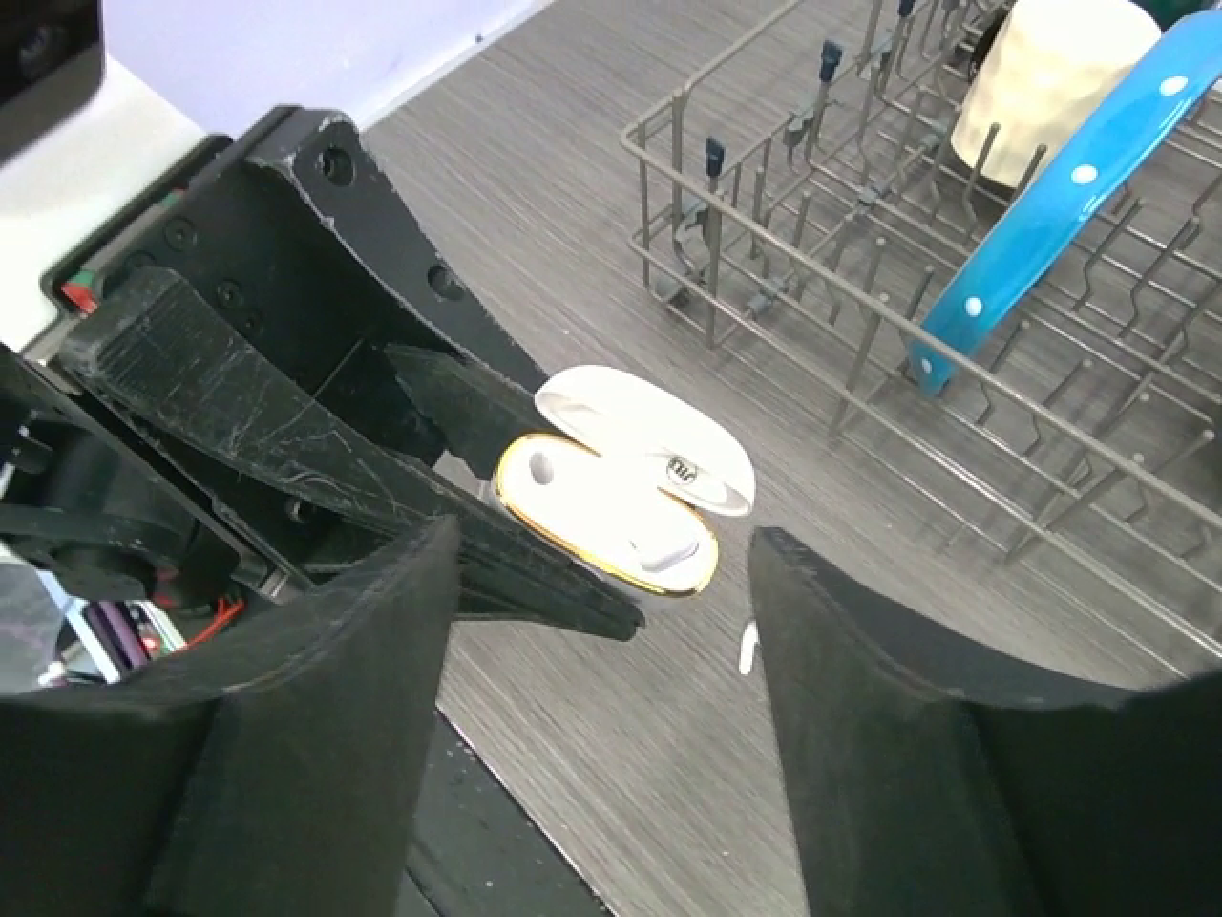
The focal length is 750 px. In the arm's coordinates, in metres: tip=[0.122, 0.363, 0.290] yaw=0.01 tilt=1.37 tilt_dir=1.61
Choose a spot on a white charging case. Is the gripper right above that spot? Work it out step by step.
White charging case: pixel (617, 491)
Where the gripper would land: (606, 568)
Error right in the image ≈ 0.003 m
Error up in the image ≈ 0.017 m
Image right, in the arm's axes = (cos(yaw), sin(yaw)) = (cos(0.01), sin(0.01)) = (1.000, 0.010)
Image up, in the arm's axes = (-sin(yaw), cos(yaw)) = (-0.010, 1.000)
Move = error right × image right + error up × image up = 0.003 × (1.000, 0.010) + 0.017 × (-0.010, 1.000) = (0.003, 0.017) m
Goal = tip + move = (0.122, 0.363) + (0.003, 0.017) = (0.125, 0.380) m
Length of the move = √(0.003² + 0.017²) = 0.017 m
Lined up (within 0.02 m)? 0.017 < 0.02, so yes
